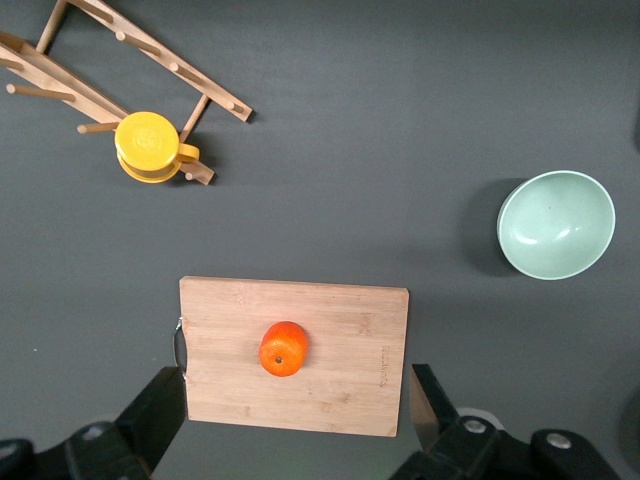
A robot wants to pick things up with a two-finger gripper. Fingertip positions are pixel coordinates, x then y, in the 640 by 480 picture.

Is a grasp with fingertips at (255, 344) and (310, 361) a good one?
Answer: Yes

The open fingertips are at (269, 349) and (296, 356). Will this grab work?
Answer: No

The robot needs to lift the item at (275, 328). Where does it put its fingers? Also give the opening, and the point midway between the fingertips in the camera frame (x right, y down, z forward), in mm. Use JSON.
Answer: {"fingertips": [[256, 336], [312, 357]], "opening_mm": 84, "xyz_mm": [-55, 146, 548]}

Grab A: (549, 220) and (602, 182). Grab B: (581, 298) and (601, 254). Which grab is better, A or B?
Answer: A

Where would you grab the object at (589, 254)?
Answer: [[519, 277], [540, 233]]

